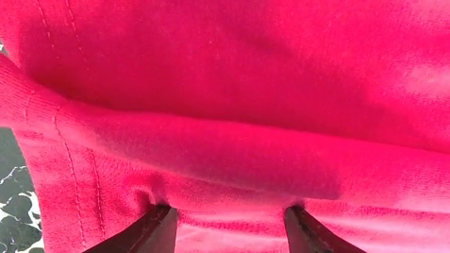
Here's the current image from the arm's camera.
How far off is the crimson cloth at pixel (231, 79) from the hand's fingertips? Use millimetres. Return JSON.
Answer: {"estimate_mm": 61}
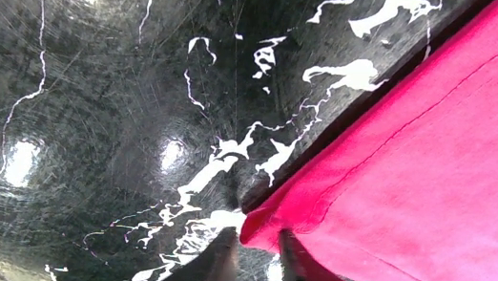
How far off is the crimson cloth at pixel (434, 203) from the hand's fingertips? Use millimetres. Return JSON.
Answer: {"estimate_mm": 70}
